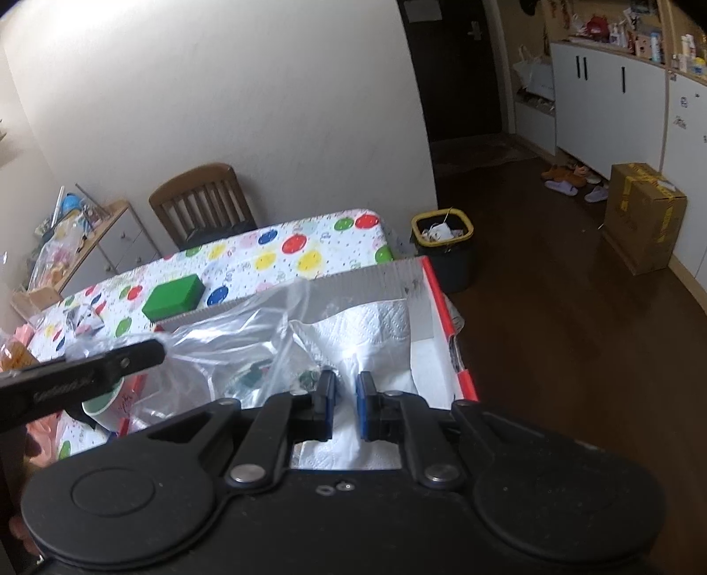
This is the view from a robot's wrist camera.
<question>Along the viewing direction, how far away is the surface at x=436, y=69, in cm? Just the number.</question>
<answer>203.0</answer>
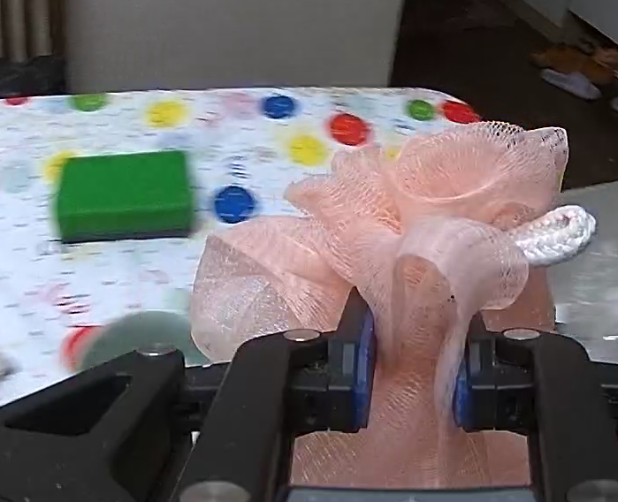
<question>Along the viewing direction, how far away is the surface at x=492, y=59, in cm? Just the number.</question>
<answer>233.7</answer>
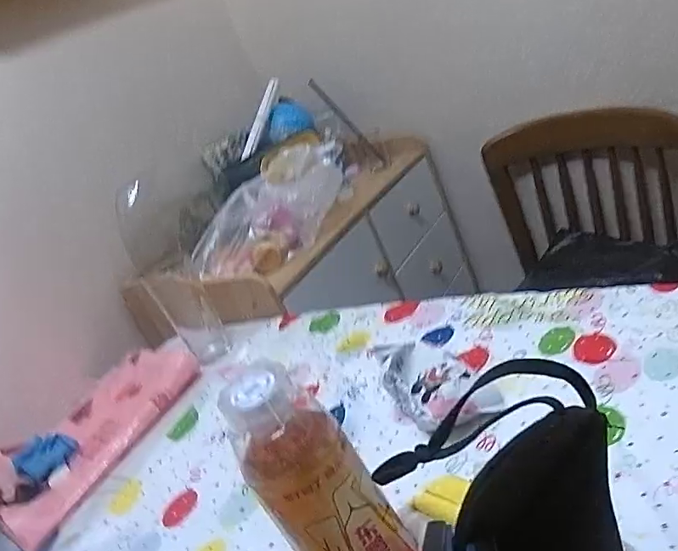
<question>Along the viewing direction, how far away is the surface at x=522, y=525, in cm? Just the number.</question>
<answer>13.4</answer>
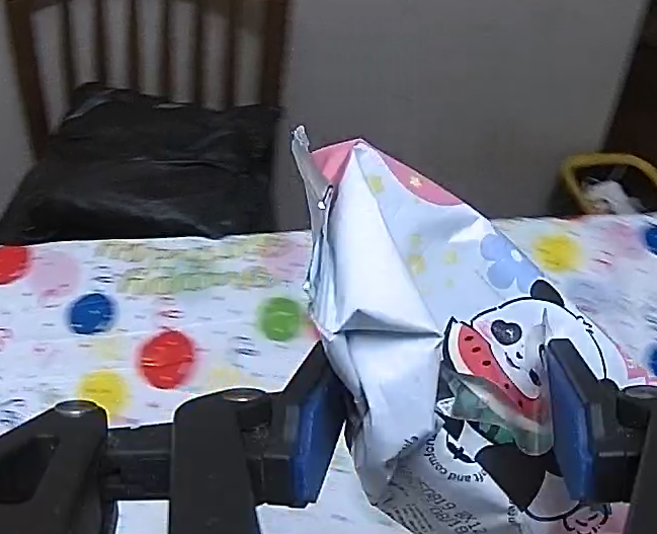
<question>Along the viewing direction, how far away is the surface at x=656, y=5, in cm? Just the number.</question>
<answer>272.4</answer>
